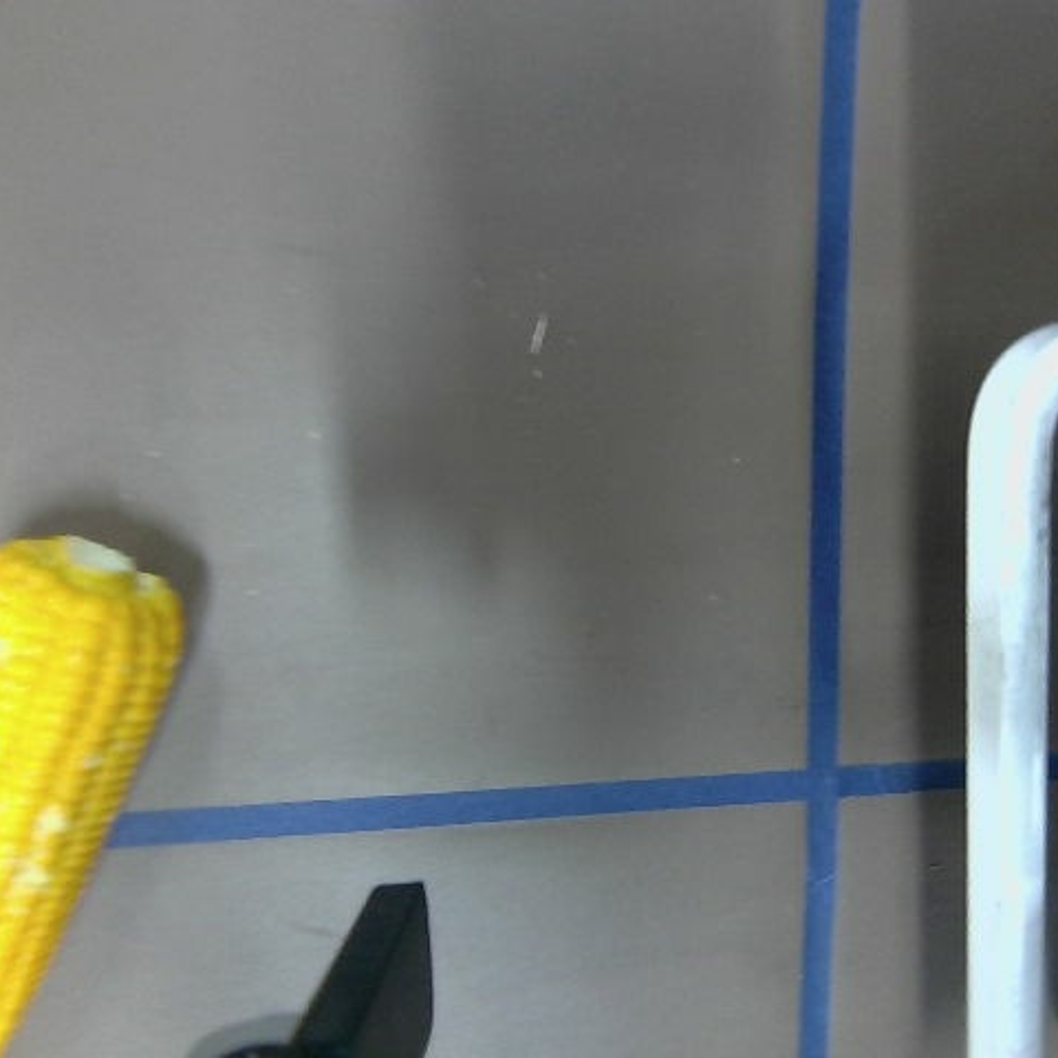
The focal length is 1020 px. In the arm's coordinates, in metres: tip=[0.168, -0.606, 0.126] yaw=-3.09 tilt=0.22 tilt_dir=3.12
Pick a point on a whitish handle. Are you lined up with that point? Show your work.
Whitish handle: at (1052, 362)
Spot straight below the gripper: (593, 671)
Gap right in the picture ≈ 0.048 m
Gap up in the picture ≈ 0.082 m
Picture right, in the arm's axes = (cos(yaw), sin(yaw)) = (cos(-3.09), sin(-3.09)) = (-0.999, -0.052)
Picture up, in the arm's axes = (-sin(yaw), cos(yaw)) = (0.052, -0.999)
Move = gap right * picture right + gap up * picture up = 0.048 * (-0.999, -0.052) + 0.082 * (0.052, -0.999) = (-0.044, -0.084) m
New position = tip + move = (0.168, -0.606) + (-0.044, -0.084) = (0.124, -0.690) m
Length of the move = sqrt((-0.044)^2 + (-0.084)^2) = 0.095 m
Lined up (within 0.02 m)? 0.095 >= 0.02, so no
